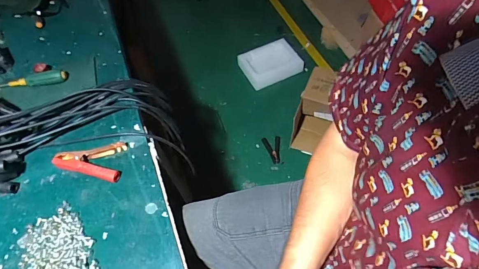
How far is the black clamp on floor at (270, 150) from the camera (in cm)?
151.6
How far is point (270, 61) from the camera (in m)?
1.76
